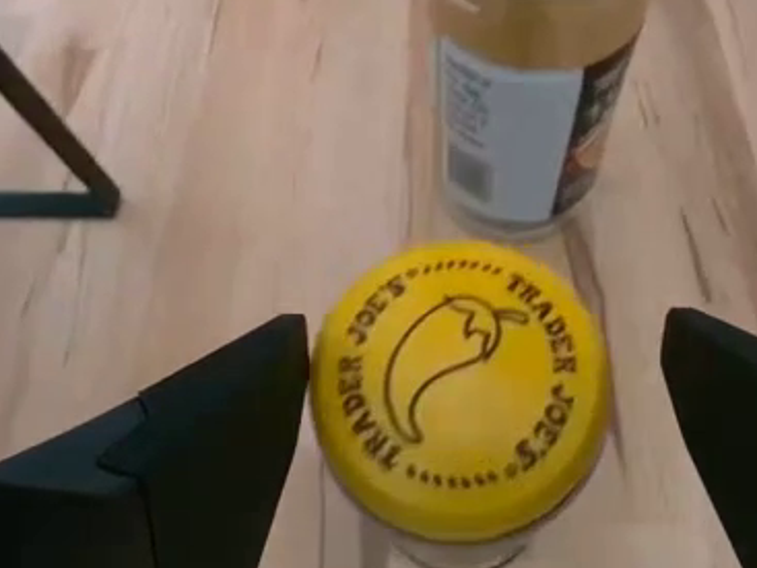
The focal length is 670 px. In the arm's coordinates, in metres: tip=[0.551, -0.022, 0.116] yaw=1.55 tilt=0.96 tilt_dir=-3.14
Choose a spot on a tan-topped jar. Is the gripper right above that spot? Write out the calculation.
Tan-topped jar: pixel (549, 40)
Where the gripper would land: (491, 346)
Error right in the image ≈ 0.018 m
Error up in the image ≈ 0.080 m
Image right, in the arm's axes = (cos(yaw), sin(yaw)) = (cos(1.55), sin(1.55)) = (0.021, 1.000)
Image up, in the arm's axes = (-sin(yaw), cos(yaw)) = (-1.000, 0.021)
Move = error right × image right + error up × image up = 0.018 × (0.021, 1.000) + 0.080 × (-1.000, 0.021) = (-0.080, 0.020) m
Goal = tip + move = (0.551, -0.022) + (-0.080, 0.020) = (0.471, -0.002) m
Distance to move = √((-0.080)² + 0.020²) = 0.082 m
Lined up (within 0.02 m)? 0.082 ≥ 0.02, so no
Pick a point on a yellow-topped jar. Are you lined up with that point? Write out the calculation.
Yellow-topped jar: pixel (461, 393)
Where the gripper would land: (491, 346)
Error right in the image ≈ -0.006 m
Error up in the image ≈ -0.008 m
Image right, in the arm's axes = (cos(yaw), sin(yaw)) = (cos(1.55), sin(1.55)) = (0.021, 1.000)
Image up, in the arm's axes = (-sin(yaw), cos(yaw)) = (-1.000, 0.021)
Move = error right × image right + error up × image up = -0.006 × (0.021, 1.000) + (-0.008) × (-1.000, 0.021) = (0.008, -0.006) m
Goal = tip + move = (0.551, -0.022) + (0.008, -0.006) = (0.559, -0.028) m
Distance to move = √(0.008² + (-0.006)²) = 0.010 m
Lined up (within 0.02 m)? 0.010 < 0.02, so yes
